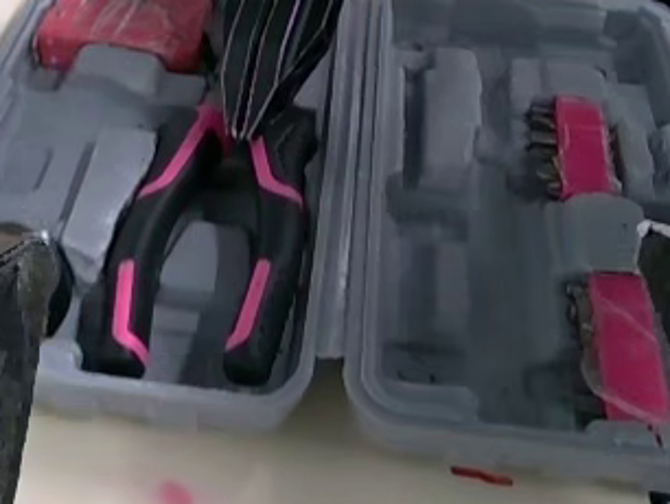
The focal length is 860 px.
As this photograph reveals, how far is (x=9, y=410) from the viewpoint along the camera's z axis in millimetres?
83

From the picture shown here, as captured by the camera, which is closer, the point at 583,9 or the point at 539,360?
the point at 539,360

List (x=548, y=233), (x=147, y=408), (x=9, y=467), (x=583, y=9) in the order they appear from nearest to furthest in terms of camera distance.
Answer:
(x=9, y=467) → (x=147, y=408) → (x=548, y=233) → (x=583, y=9)

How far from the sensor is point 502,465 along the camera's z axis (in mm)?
219

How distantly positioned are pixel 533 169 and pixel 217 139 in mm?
103

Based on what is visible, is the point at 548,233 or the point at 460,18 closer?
the point at 548,233

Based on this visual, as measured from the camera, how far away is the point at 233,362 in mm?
219

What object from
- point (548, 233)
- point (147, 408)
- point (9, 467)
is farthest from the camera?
point (548, 233)

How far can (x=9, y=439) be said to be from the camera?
8.4 centimetres

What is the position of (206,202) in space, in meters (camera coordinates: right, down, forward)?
(-0.038, -0.015, 0.259)

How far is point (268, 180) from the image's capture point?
0.834 feet

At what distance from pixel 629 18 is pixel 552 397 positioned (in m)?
0.171

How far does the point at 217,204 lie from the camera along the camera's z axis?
0.259 metres

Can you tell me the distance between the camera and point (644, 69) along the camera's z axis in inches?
12.77

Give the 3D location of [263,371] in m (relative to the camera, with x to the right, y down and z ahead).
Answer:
(-0.018, 0.030, 0.220)

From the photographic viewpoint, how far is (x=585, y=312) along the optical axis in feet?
0.808

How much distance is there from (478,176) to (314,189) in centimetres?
5.5

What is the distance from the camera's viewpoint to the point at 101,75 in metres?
0.281

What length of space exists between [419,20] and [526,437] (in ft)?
0.579

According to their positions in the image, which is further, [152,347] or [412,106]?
[412,106]

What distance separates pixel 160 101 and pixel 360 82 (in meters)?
0.067

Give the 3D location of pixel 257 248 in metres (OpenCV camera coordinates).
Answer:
(-0.021, -0.001, 0.244)

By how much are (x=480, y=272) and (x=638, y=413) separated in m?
0.058
